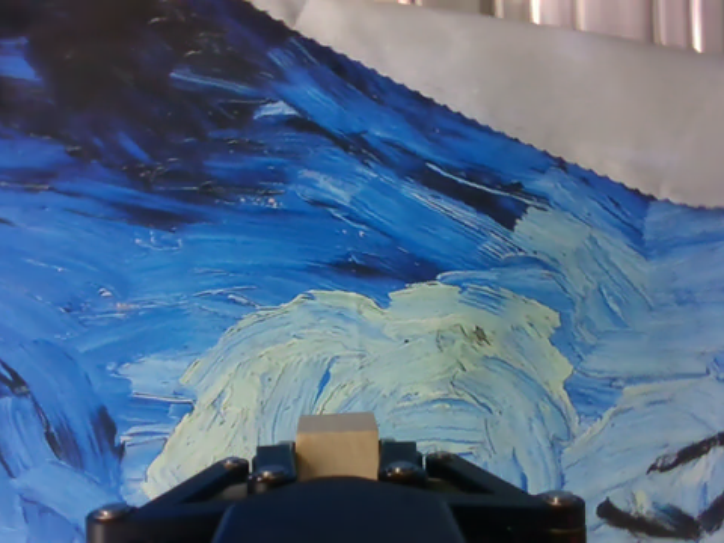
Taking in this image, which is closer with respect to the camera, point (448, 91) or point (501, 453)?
point (448, 91)

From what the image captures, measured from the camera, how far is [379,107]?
0.34 meters

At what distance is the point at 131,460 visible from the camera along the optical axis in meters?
0.35

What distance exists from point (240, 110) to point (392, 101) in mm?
76

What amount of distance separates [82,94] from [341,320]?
0.17 m

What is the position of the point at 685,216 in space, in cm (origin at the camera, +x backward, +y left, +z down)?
(-34.7, -16.3, -2.8)

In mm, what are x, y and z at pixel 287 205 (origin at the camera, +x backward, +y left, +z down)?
(-343, 38, -33)

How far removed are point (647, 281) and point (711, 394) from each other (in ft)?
0.22

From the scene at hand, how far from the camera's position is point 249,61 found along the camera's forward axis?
1.099 ft

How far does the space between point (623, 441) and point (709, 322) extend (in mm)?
75

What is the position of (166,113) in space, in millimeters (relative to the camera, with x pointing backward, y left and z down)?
(-337, 97, -78)

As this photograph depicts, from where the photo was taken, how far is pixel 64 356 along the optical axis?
13.71 inches

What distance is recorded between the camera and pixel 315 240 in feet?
1.13

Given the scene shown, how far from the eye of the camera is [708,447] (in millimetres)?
359

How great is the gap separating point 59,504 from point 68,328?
94 mm

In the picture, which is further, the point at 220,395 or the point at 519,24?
the point at 220,395

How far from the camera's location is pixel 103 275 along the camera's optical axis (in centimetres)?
34.5

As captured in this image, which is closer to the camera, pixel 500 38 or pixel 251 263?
pixel 500 38

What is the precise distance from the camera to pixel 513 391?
355 millimetres

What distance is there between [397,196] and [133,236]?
0.14m

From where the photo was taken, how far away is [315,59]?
336 millimetres
